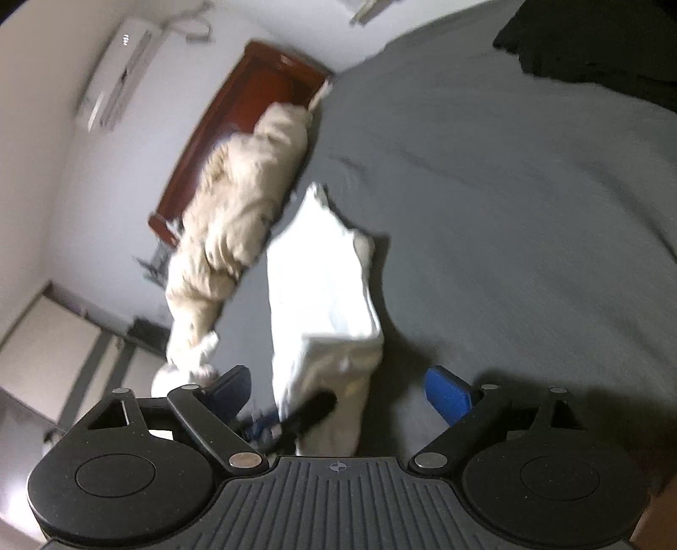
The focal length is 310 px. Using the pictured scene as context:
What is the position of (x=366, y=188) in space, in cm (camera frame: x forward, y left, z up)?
(41.2, -3.7, 14.0)

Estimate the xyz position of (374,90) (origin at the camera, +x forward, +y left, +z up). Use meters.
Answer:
(0.613, -0.080, 0.458)

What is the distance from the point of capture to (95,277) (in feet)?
6.844

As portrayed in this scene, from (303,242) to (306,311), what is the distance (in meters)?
0.156

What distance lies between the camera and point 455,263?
21.6 centimetres

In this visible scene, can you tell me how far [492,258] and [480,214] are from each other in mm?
43

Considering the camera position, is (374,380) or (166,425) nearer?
(166,425)

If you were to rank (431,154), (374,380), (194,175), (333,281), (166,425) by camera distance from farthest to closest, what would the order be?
(194,175)
(333,281)
(431,154)
(374,380)
(166,425)

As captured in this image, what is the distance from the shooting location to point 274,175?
817 mm

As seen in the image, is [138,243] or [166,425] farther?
[138,243]

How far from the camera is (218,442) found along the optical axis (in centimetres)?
6.3

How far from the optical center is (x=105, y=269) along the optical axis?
207.5cm

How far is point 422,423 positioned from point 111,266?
2690 mm

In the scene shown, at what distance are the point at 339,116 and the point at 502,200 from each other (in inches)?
29.57

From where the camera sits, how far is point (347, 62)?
1.242 meters

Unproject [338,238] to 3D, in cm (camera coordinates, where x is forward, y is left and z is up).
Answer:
(37.4, 0.1, 6.4)

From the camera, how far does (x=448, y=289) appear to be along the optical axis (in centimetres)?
21.2

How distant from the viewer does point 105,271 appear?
6.822 ft

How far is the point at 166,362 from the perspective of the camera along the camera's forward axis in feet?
7.743

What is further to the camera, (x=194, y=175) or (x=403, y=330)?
(x=194, y=175)

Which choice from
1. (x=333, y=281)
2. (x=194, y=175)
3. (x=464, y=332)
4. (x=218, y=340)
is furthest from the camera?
(x=194, y=175)

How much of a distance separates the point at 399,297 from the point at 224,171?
1291mm

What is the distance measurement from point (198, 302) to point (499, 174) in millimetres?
930
